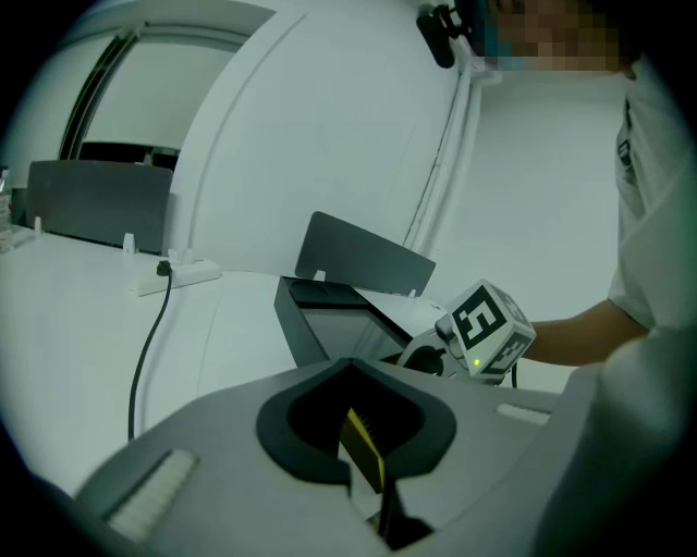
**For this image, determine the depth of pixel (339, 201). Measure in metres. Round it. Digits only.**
0.64

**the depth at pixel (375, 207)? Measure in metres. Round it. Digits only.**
0.73

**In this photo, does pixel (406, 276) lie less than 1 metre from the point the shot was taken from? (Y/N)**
Y

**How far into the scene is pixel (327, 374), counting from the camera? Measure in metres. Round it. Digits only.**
0.08

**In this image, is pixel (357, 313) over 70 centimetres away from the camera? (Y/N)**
N

